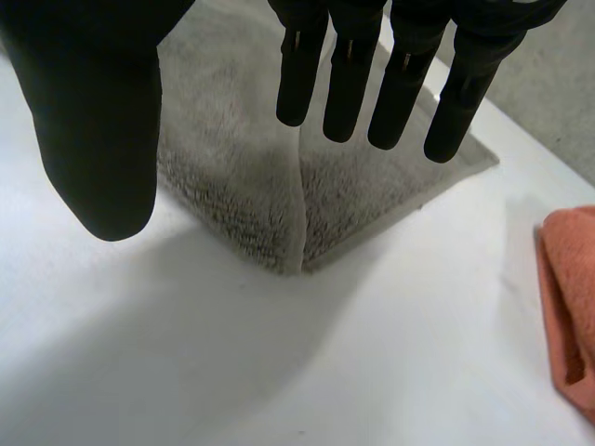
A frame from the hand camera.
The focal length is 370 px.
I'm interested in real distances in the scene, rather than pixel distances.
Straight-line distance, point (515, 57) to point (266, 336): 56.6 cm.
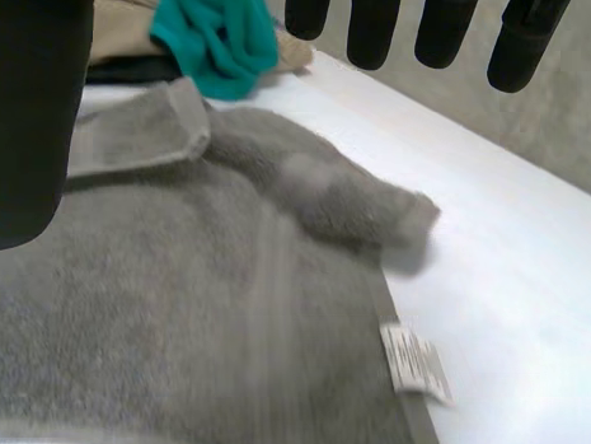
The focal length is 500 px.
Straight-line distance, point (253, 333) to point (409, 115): 50.2 cm.
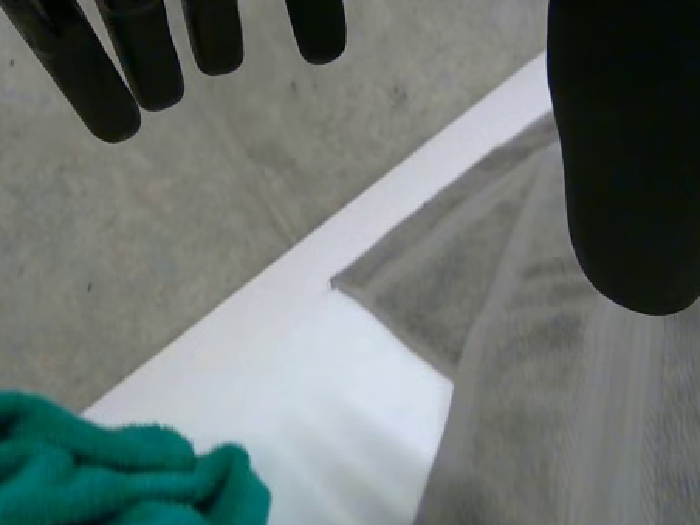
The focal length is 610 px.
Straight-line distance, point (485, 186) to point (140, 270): 37.3 cm.
